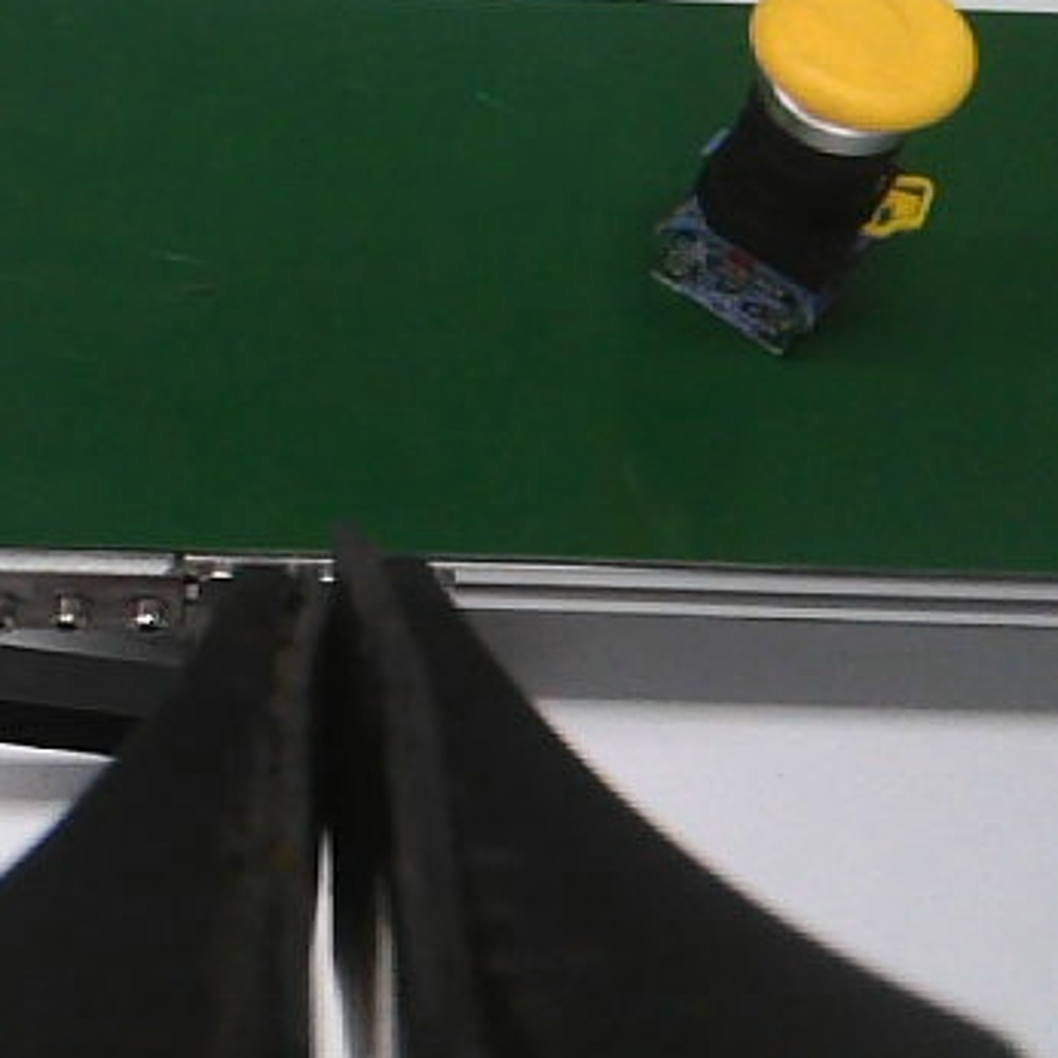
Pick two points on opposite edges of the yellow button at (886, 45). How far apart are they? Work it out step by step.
True span ≈ 3.8 cm
Edges: (753, 45), (973, 45)
Apparent span = 973 - 753 = 220 px
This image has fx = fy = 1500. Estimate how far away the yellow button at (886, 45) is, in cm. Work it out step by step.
Distance from the camera = focal length × true span / apparent span = 1500 × 3.8 / 220 = 25.9 cm
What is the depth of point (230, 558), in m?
0.281
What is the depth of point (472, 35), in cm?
35.8
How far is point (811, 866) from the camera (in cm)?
32.4
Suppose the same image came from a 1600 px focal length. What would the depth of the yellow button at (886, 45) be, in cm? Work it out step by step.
Distance from the camera = focal length × true span / apparent span = 1600 × 3.8 / 220 = 27.6 cm
